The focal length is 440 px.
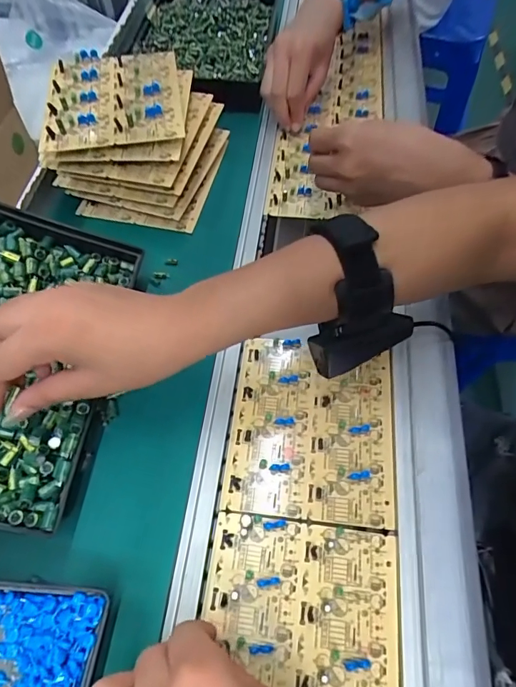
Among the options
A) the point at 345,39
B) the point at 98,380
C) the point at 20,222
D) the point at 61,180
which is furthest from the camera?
the point at 345,39

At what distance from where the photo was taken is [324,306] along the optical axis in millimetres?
269

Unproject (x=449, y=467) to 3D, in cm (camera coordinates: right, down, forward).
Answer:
(13.3, 8.6, 30.8)

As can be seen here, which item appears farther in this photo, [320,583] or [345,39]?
[345,39]

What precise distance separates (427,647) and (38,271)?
363 mm

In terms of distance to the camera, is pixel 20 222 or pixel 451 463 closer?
pixel 451 463

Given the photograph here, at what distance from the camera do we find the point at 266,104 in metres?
0.486

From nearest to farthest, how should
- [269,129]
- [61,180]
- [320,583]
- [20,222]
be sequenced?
[320,583]
[20,222]
[61,180]
[269,129]

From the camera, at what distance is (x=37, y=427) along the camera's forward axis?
30.1cm

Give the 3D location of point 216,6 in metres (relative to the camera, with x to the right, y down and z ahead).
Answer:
(-0.055, -0.448, 0.588)

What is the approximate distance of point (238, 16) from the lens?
586 mm

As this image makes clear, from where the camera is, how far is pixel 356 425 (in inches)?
13.09

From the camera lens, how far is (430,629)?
0.257 meters

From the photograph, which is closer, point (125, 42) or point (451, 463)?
point (451, 463)

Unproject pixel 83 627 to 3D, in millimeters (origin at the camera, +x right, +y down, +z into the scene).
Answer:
(-96, 156, 243)

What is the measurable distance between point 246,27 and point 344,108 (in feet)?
0.613

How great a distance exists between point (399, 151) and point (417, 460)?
0.782 ft

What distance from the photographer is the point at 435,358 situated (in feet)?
1.143

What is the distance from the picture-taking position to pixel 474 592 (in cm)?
27.0

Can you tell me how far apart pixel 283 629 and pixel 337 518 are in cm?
7.4

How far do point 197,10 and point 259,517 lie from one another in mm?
645

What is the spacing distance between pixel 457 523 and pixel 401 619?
0.070 m

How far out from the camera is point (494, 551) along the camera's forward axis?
372mm
